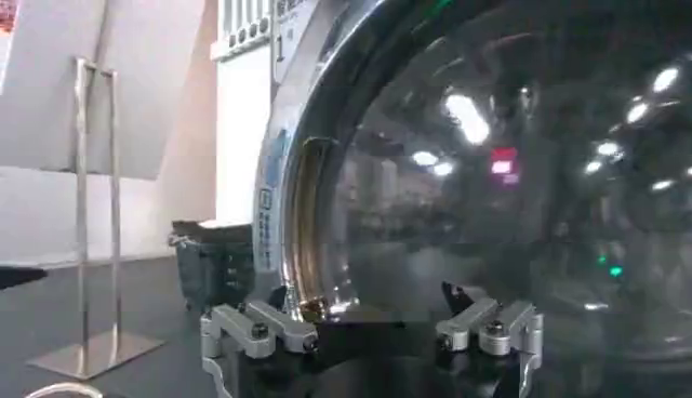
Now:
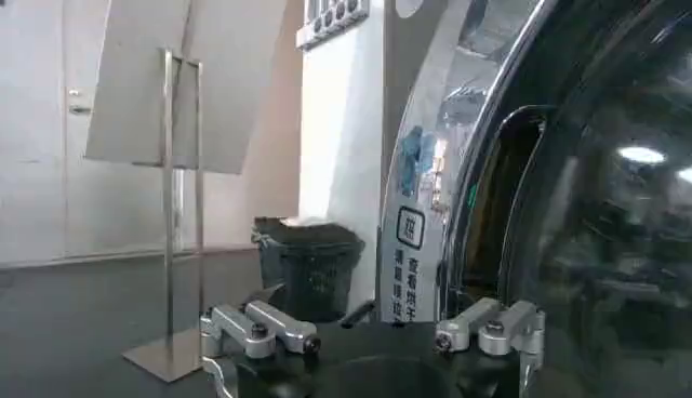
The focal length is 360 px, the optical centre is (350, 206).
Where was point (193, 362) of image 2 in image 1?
[107, 362]
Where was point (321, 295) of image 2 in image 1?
[237, 291]
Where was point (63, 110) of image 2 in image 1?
out of view
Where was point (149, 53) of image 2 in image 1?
[60, 62]
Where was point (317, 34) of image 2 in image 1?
[231, 49]
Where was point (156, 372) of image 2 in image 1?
[70, 373]
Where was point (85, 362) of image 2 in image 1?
out of view
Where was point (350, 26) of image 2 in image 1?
[261, 45]
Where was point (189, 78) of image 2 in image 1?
[103, 87]
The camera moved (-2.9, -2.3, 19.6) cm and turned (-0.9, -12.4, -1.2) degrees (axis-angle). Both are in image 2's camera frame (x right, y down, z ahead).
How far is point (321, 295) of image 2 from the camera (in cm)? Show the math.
Match in image 1: (237, 291)
Lens distortion: small
Without the rotation = (237, 291) rotated by (0.9, 12.4, 1.2) degrees = (317, 280)
Parallax in y = 280 - 295 = -15 px
Pixels from centre = 280 - 206 = 74 px
Depth = (focal length * move down - pixels from centre * move ahead) / parallax = (360 * (-2.3) - 74 * 19.6) / (-15) = (-828 - 1450.4) / (-15) = -2278.4 / (-15) = 151.9 cm
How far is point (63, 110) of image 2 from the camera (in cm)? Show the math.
Match in image 1: out of view, so can't triangulate
Depth by eye: about 278.1 cm
